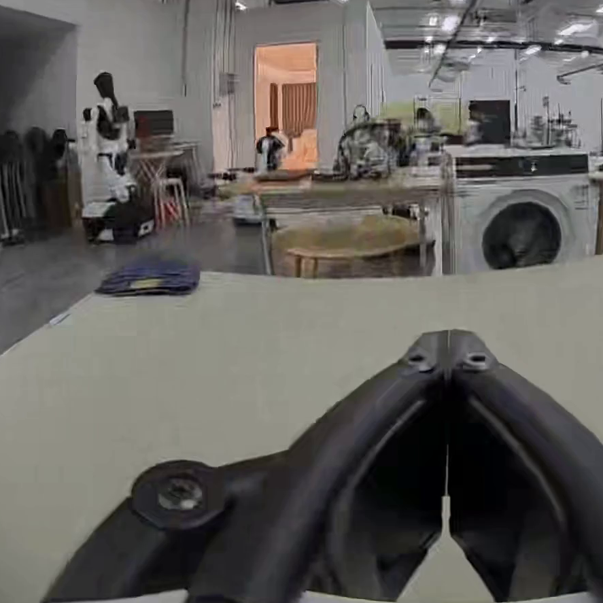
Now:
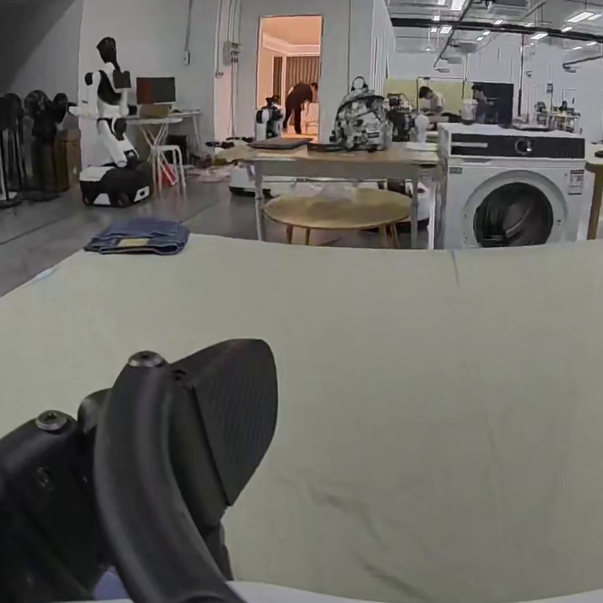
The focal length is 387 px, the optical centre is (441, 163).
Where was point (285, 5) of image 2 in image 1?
[279, 34]
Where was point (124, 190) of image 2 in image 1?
[127, 225]
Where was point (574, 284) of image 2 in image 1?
[589, 302]
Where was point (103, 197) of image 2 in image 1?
[107, 233]
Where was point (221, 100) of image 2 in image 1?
[219, 132]
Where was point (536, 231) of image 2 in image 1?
[543, 248]
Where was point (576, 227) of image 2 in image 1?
[584, 242]
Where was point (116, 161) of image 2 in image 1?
[118, 196]
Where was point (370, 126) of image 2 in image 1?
[373, 154]
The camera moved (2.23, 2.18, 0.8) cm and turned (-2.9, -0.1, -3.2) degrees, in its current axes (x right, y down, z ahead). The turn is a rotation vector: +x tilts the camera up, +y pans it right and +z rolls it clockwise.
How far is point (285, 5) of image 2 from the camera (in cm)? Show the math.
Match in image 1: (279, 34)
Lens distortion: too large to triangulate
Depth by eye ≈ 584.9 cm
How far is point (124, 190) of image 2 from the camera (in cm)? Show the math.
Match in image 1: (127, 225)
Lens distortion: too large to triangulate
Depth by eye ≈ 267.8 cm
